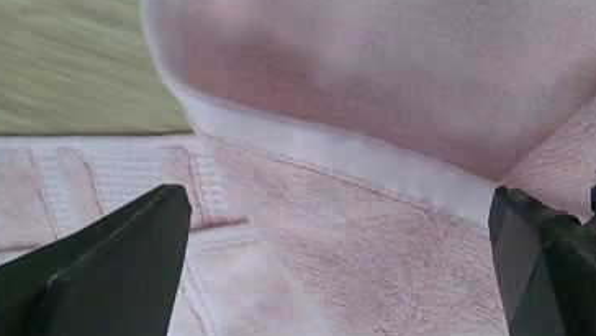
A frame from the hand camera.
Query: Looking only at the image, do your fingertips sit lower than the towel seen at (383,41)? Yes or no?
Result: Yes.
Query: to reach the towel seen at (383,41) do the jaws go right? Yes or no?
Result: yes
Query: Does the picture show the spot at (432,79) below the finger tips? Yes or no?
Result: No.
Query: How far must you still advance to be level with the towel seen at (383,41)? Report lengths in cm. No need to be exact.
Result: 6cm in the pointing direction.
